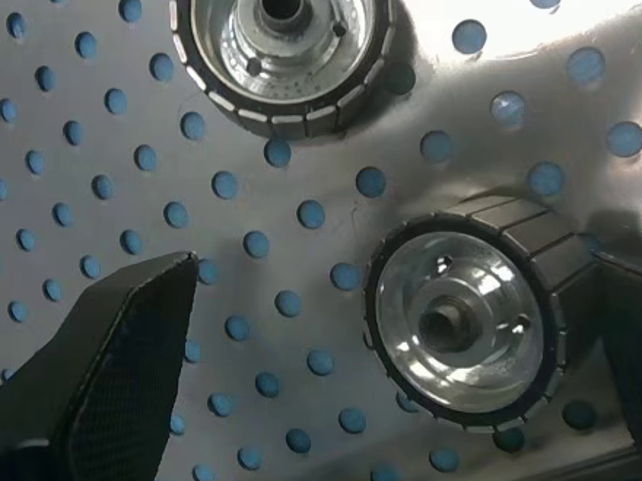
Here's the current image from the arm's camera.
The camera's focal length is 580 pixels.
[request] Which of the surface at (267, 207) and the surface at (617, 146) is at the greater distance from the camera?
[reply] the surface at (267, 207)
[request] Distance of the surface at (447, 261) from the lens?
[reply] 10.0 cm
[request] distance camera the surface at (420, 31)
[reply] 10.8 cm
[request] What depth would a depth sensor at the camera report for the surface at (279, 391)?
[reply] 13.3 cm
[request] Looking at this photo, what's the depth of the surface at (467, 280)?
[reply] 9.6 cm
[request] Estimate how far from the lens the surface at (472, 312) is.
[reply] 9.7 cm
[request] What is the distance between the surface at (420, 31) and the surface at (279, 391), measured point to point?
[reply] 8.5 cm
